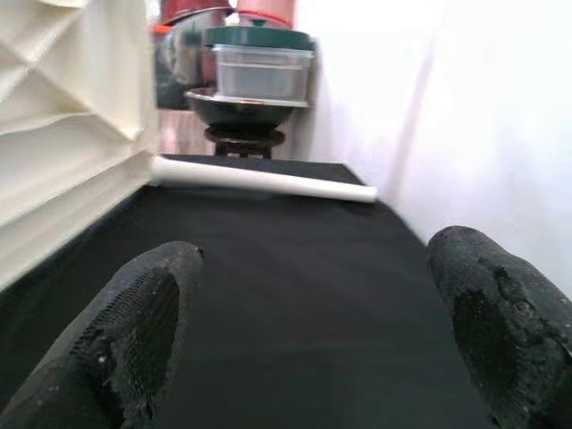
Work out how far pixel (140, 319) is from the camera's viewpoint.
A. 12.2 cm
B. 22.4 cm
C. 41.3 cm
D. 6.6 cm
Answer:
D
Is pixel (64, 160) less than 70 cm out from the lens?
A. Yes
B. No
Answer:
A
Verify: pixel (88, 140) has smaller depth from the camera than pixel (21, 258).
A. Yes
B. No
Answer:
B
